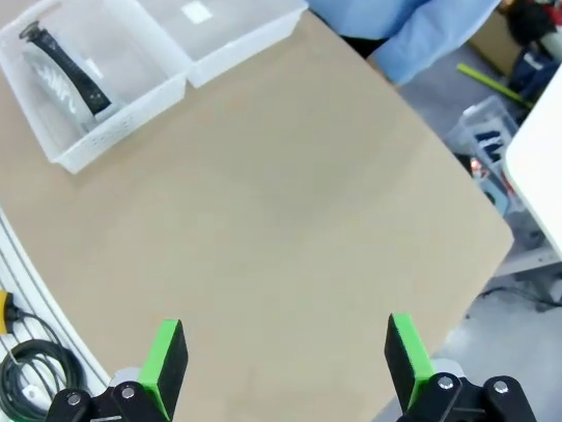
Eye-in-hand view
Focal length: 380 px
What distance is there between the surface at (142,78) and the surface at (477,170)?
About 1085 mm.

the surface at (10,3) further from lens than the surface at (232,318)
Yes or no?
Yes.

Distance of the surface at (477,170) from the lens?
About 1158 mm.

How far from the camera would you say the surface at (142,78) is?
About 520 mm.

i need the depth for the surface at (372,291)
About 494 mm.

